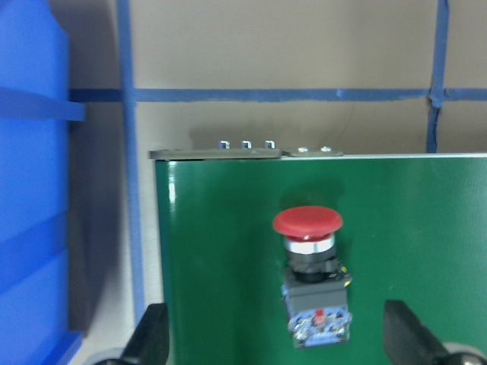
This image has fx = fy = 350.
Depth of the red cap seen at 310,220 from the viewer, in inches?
The depth is 8.2 inches.
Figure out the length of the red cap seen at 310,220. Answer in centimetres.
Roughly 4.1 centimetres at its longest.
